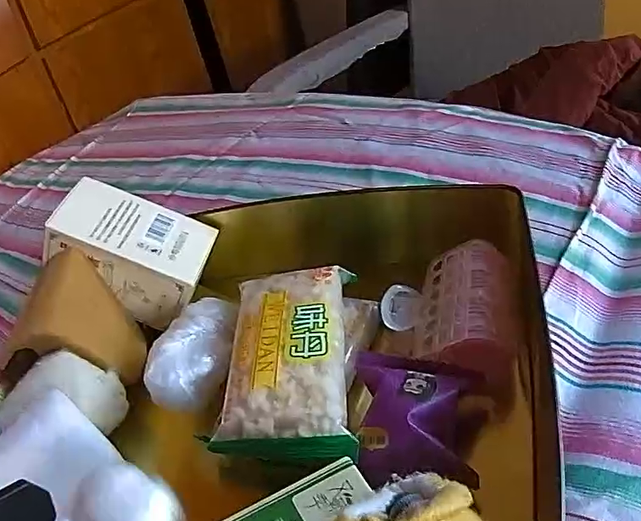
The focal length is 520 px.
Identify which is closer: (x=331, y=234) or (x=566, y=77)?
(x=331, y=234)

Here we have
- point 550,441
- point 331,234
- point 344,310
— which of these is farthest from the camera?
point 331,234

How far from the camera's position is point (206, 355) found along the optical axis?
23.9cm

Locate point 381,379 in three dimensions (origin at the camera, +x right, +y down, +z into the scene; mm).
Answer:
(24, 47, 204)

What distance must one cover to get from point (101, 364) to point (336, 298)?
13.2 centimetres

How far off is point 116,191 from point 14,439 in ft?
0.527

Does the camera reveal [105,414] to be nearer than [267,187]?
Yes

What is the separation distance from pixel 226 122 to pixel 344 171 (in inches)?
9.24

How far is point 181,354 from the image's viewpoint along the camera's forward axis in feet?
0.779

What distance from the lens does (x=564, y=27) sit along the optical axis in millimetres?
779

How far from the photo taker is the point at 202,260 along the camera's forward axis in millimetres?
297

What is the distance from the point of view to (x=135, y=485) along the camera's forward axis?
0.179 meters

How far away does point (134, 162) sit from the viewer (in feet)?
1.931

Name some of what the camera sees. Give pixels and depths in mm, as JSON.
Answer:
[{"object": "pink container", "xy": [464, 301], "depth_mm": 220}, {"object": "snack bag", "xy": [287, 369], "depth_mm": 210}, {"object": "dark gold tray", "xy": [540, 343], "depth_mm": 180}, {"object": "purple packet", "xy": [413, 411], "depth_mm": 186}]

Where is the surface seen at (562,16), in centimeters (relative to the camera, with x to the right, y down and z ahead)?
(39.1, -45.1, 77.2)

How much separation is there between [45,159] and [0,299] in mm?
397

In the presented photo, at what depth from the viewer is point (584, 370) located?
0.226m

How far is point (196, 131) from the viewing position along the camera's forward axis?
1.962ft
